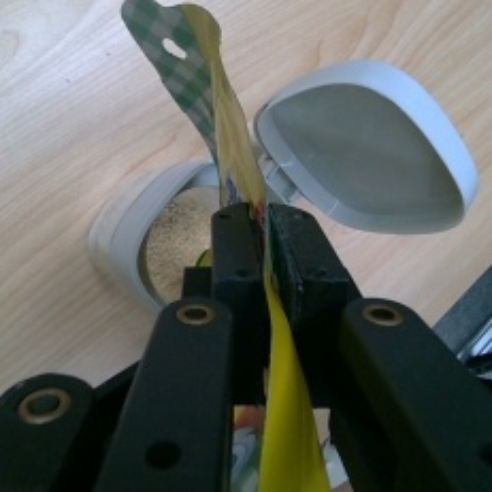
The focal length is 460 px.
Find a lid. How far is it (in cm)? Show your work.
Pixel: (361, 145)
Edges: (268, 105), (476, 187)
Size in the image = sqrt((476 - 268)^2 + (187 - 105)^2) = 224 px
Physical size: about 8.1 cm
Distance = focal length * physical size / size in the image = 460 * 8.1 / 224 = 16.6 cm
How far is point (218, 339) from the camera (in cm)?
7.0
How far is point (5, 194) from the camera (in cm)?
25.4
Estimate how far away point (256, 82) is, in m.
0.316
